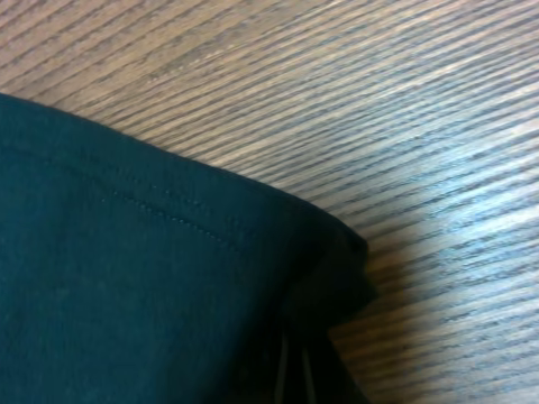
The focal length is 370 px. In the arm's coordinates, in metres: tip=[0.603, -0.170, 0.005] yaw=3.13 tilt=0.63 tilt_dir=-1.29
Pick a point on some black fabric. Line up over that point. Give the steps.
Black fabric: at (134, 267)
Spot straight below the gripper: (297, 328)
Gap right in the picture ≈ -0.051 m
Gap up in the picture ≈ 0.016 m
Picture right, in the arm's axes = (cos(yaw), sin(yaw)) = (cos(3.13), sin(3.13)) = (-1.000, 0.012)
Picture up, in the arm's axes = (-sin(yaw), cos(yaw)) = (-0.012, -1.000)
Move = gap right * picture right + gap up * picture up = -0.051 * (-1.000, 0.012) + 0.016 * (-0.012, -1.000) = (0.051, -0.017) m
Target = tip + move = (0.603, -0.170) + (0.051, -0.017) = (0.654, -0.187) m
Length of the move = sqrt(0.051^2 + (-0.017)^2) = 0.054 m
Lined up to begin with (within 0.02 m)? 0.054 >= 0.02, so no
